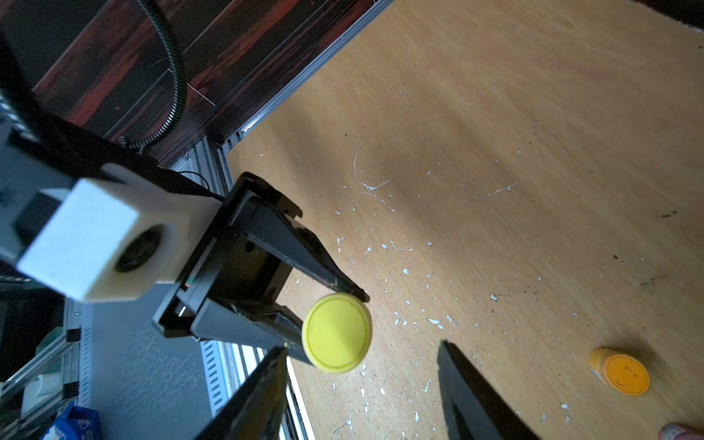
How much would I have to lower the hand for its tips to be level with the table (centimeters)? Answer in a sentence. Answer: The tips are 27.3 cm up.
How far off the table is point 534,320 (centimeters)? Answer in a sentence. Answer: Its height is 0.0 cm.
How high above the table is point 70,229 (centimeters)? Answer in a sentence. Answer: Its height is 34.1 cm.
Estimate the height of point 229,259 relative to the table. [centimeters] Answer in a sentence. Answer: Its height is 26.7 cm.
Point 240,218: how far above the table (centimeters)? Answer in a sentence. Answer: It's 26.8 cm up.
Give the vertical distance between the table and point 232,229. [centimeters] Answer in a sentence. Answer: It's 26.9 cm up.
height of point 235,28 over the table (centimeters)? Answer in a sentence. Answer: Its height is 11.5 cm.
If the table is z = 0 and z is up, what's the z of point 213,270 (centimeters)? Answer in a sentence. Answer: It's 27.1 cm up.
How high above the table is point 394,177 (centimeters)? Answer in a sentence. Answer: Its height is 0.0 cm.
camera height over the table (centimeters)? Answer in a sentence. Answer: The camera is at 37.1 cm.
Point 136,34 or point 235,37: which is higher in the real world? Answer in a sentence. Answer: Point 136,34 is higher.
